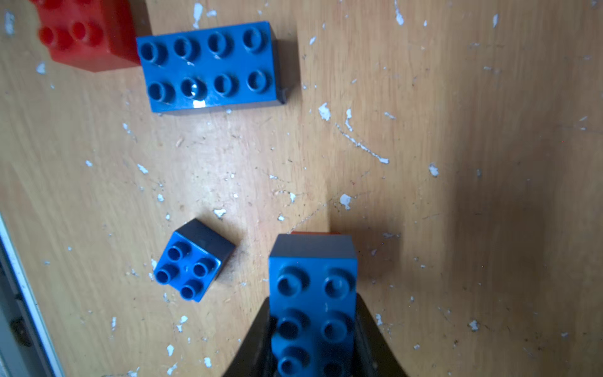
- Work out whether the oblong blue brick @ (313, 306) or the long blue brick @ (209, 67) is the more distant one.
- the long blue brick
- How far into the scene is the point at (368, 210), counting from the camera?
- 126 mm
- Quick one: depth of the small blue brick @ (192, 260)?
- 120 mm
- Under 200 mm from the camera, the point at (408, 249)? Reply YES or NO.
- YES
